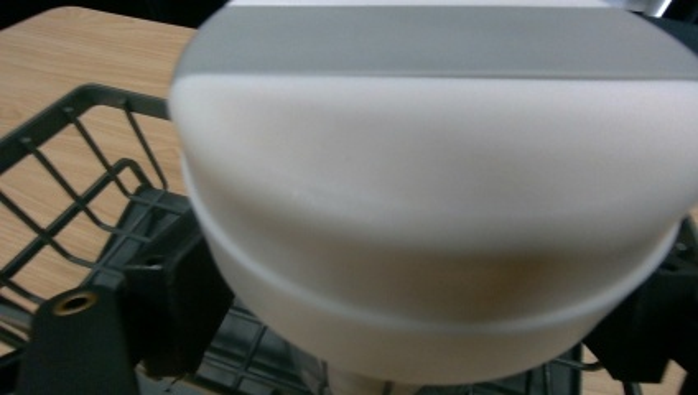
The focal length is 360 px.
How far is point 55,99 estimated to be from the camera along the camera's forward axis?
0.319 m

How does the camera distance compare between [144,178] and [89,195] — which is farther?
[144,178]

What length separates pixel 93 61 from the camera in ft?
1.197

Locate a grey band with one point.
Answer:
[437, 43]

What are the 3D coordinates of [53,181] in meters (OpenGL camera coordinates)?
(-0.209, 0.011, -0.252)

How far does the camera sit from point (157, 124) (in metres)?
0.297

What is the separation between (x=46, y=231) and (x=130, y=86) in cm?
23.4

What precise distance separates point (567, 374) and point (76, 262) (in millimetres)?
230

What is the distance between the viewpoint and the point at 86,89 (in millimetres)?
150

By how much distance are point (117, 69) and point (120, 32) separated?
89 millimetres

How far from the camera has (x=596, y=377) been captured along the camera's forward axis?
0.561 ft

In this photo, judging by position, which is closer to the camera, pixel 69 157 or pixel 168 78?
pixel 69 157

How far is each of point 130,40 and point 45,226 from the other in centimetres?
26.2

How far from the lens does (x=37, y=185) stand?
249mm

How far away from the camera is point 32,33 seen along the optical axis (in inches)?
15.87

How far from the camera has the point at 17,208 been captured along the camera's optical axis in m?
0.133

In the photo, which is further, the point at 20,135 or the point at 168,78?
the point at 168,78

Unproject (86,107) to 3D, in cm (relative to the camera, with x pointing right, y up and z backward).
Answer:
(-11.4, 3.9, -15.4)
